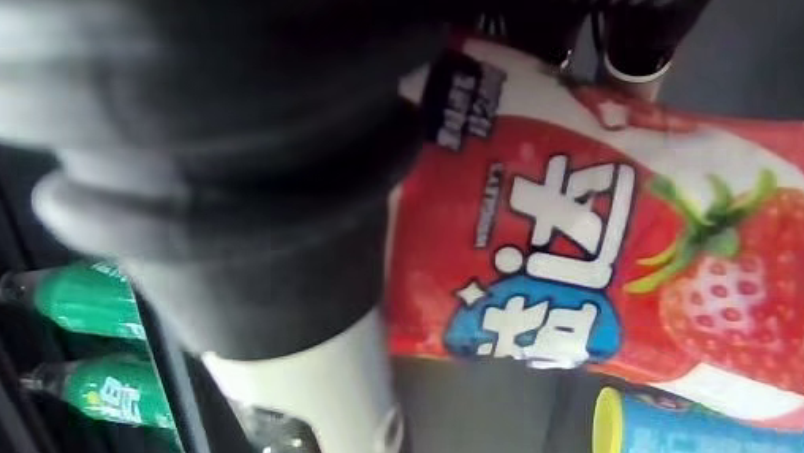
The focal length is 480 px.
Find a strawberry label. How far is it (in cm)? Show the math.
Location: (731, 265)
Opposite edges: (625, 379), (675, 115)
Size in the image = √((675 - 625)² + (379 - 115)²) = 269 px
Real size ≈ 4.9 cm
Depth = focal length × real size / size in the image = 480 × 4.9 / 269 = 8.7 cm
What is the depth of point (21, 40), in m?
0.043
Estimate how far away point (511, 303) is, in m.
0.083
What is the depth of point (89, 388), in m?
0.433
